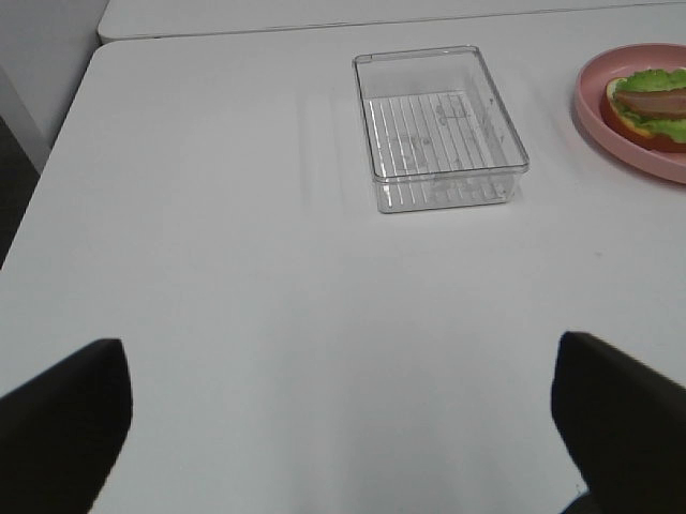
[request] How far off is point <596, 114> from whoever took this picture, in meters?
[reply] Somewhere near 0.549 meters.
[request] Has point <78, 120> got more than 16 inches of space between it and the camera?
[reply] Yes.
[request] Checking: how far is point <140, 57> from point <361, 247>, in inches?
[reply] It comes to 15.8 inches.
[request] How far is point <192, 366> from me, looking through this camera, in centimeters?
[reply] Its depth is about 38.9 centimeters.
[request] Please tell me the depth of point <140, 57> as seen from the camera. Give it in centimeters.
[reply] Close to 65.6 centimeters.
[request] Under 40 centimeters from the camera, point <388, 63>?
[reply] No.
